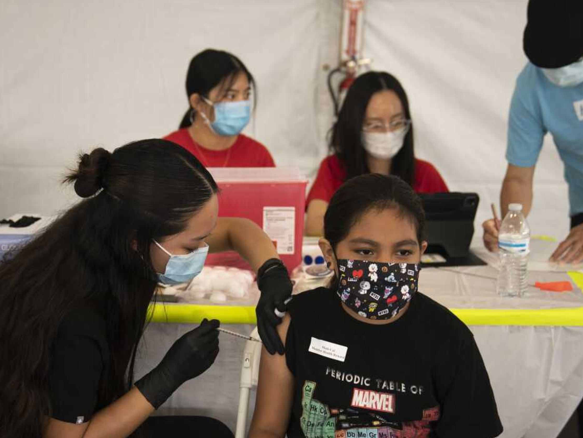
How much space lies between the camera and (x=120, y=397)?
156 centimetres

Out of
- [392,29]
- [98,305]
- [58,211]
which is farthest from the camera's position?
[392,29]

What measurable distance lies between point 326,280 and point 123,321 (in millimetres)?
766

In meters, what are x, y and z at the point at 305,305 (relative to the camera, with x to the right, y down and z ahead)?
(0.03, 0.18, 1.66)

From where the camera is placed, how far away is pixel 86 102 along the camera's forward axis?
12.4 ft

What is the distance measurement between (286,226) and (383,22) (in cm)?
174

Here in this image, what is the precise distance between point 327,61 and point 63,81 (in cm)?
120

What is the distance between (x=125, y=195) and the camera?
4.86ft

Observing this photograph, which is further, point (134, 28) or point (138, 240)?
point (134, 28)

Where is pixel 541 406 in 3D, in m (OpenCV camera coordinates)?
(0.63, 0.47, 2.02)

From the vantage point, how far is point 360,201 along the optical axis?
64.5 inches

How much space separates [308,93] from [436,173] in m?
1.06

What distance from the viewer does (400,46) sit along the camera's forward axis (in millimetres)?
3631

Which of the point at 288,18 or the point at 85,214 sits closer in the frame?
the point at 85,214

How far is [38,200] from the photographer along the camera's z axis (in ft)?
12.8

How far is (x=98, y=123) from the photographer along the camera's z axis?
3.79 meters

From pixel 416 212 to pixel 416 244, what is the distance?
0.23 feet

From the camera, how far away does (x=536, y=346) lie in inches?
77.5

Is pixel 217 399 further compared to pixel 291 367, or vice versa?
pixel 217 399

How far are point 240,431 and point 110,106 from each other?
241cm

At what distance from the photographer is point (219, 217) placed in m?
2.12

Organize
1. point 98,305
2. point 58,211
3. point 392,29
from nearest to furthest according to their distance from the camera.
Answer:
point 98,305 < point 58,211 < point 392,29

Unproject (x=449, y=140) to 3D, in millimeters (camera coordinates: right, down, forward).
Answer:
(711, -354, 3711)
